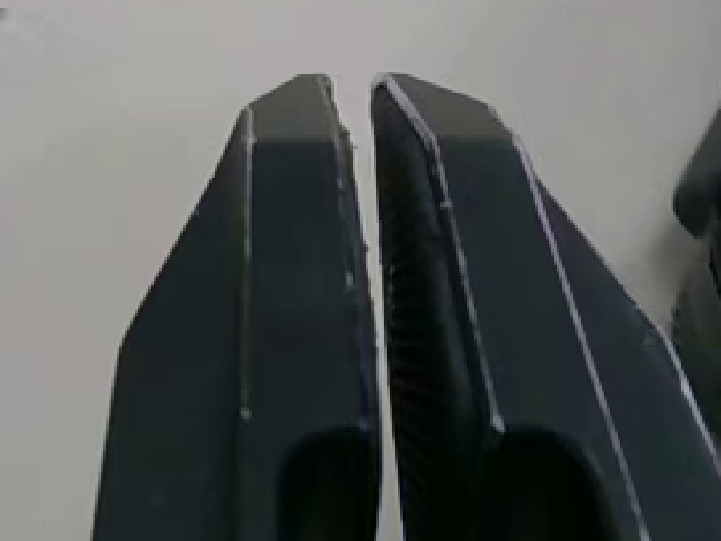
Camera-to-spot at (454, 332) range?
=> Depth: 6.5 cm.
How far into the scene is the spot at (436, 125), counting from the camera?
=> Roughly 7.8 cm.
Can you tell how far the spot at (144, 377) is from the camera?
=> Somewhere near 6.3 cm.
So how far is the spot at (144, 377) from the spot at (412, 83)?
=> It comes to 3.8 cm.
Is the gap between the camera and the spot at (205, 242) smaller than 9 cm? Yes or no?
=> yes
